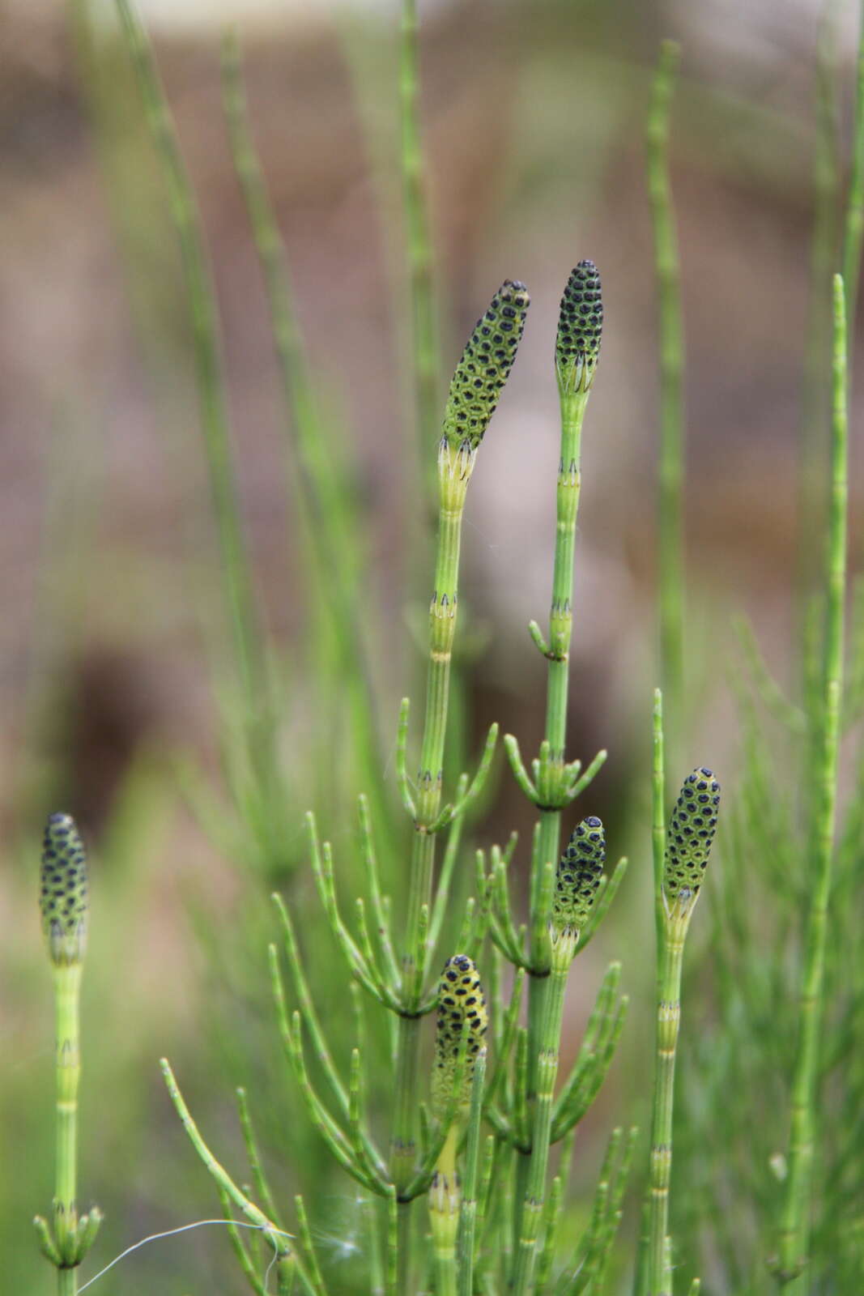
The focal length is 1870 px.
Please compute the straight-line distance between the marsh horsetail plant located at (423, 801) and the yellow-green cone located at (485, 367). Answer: 64 mm
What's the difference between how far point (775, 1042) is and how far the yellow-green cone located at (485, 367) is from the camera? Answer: 149 mm
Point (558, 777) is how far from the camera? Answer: 282 mm
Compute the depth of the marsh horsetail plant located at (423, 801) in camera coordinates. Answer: 273 mm
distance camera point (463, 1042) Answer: 262 mm
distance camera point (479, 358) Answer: 252 mm
